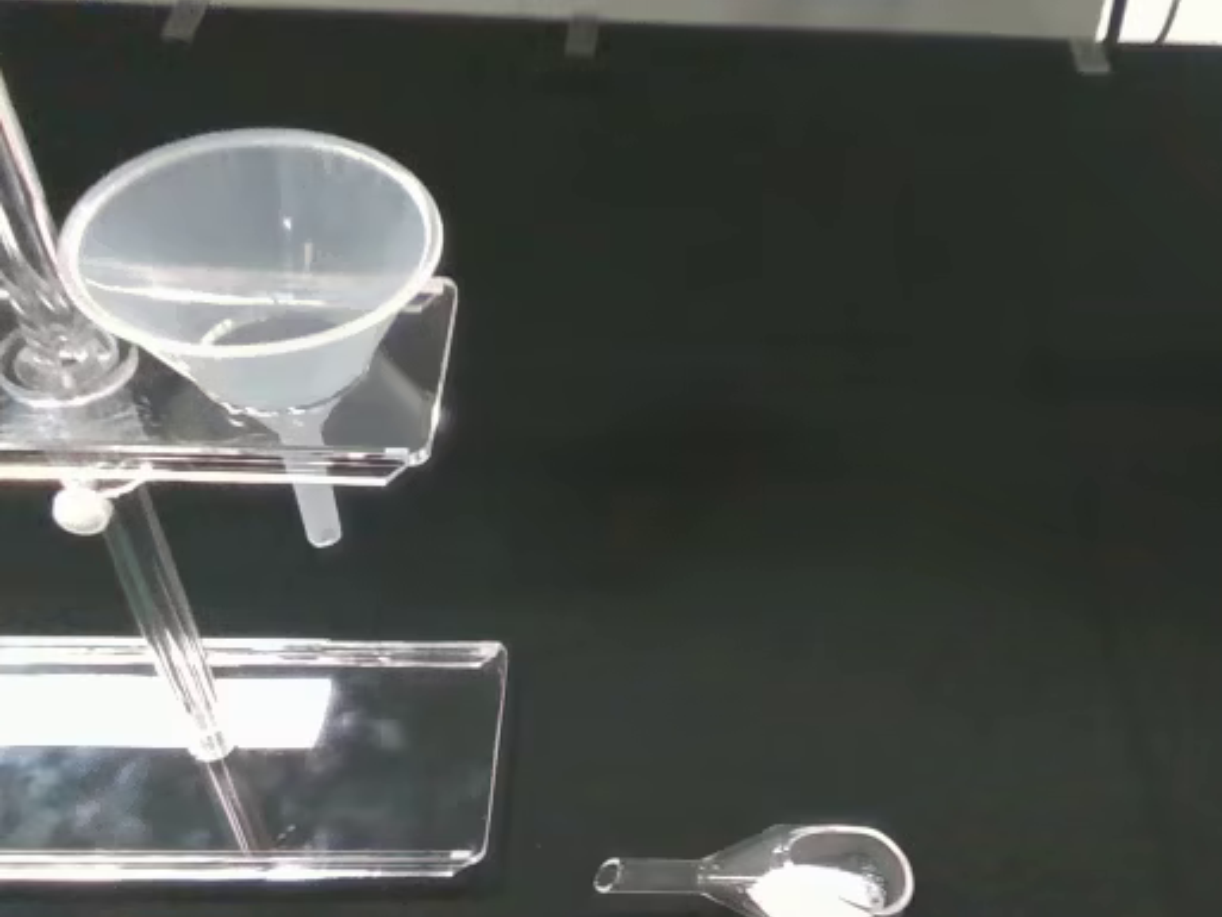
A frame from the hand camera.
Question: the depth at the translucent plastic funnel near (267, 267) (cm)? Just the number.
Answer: 39.6

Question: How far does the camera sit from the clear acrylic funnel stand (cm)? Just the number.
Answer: 52.4

